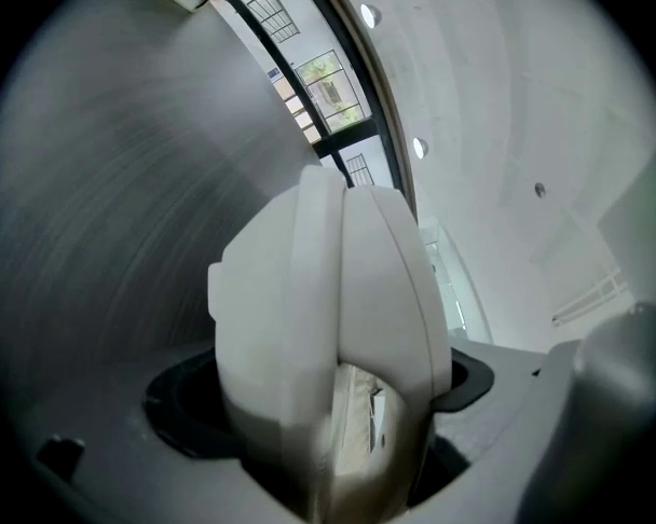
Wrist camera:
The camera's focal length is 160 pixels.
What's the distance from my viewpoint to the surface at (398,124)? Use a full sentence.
Measured from the camera, the surface at (398,124) is 39.9cm away.

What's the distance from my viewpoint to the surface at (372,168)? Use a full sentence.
Measured from the camera, the surface at (372,168) is 552.5cm away.

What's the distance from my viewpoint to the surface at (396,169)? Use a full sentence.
Measured from the camera, the surface at (396,169) is 52.7cm away.

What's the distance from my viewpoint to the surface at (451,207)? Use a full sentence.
Measured from the camera, the surface at (451,207) is 337.6cm away.

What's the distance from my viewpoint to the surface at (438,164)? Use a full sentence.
Measured from the camera, the surface at (438,164) is 404.5cm away.

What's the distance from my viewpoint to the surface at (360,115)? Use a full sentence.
Measured from the camera, the surface at (360,115) is 503.0cm away.

